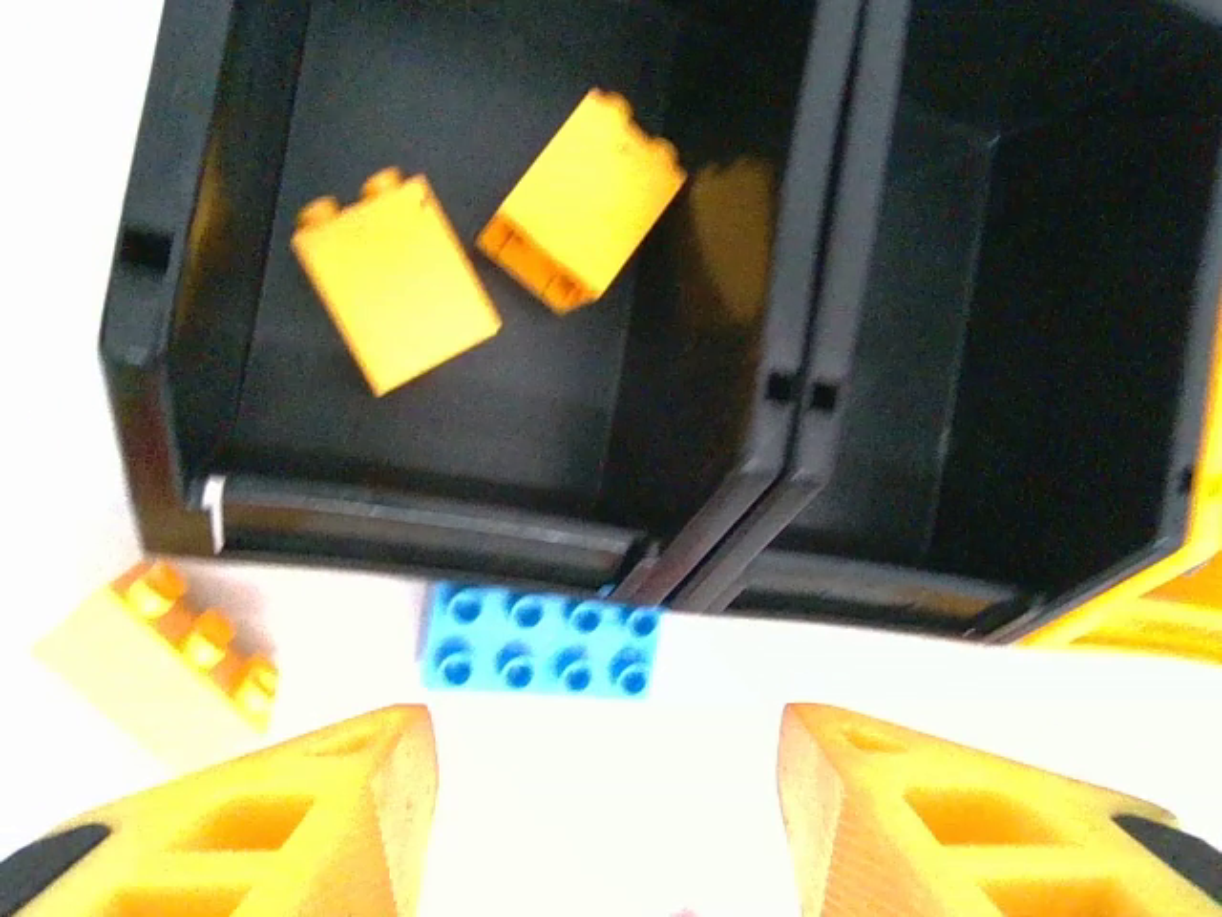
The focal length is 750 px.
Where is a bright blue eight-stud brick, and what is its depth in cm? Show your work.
Location: (541, 640)
Edges: (422, 635), (656, 653)
Size in pixels = √((656 − 422)² + (653 − 635)²) = 235 px
Physical size ≈ 6.4 cm
Distance from the camera = focal length × physical size / size in pixels = 750 × 6.4 / 235 = 20.4 cm
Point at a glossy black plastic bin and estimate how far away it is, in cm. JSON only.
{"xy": [161, 230], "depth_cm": 11.3}
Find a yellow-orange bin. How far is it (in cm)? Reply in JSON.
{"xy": [1144, 610], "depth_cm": 23.1}
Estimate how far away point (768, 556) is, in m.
0.187
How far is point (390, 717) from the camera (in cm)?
8.4
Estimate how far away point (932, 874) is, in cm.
5.5
